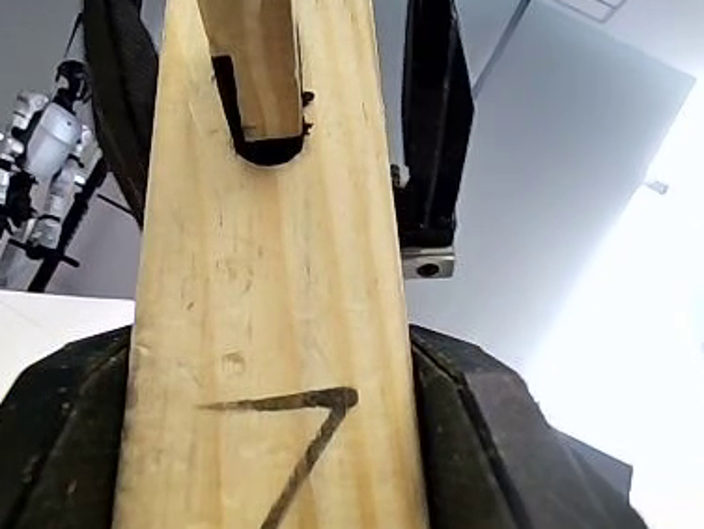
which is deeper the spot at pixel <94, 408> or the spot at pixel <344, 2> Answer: the spot at pixel <344, 2>
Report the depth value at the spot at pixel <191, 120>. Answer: 9.8 cm
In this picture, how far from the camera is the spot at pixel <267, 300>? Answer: 8.3 cm
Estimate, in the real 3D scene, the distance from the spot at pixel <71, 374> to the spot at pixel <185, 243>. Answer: 2.8 cm
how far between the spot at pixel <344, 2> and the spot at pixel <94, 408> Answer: 8.7 cm
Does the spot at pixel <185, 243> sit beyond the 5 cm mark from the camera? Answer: yes
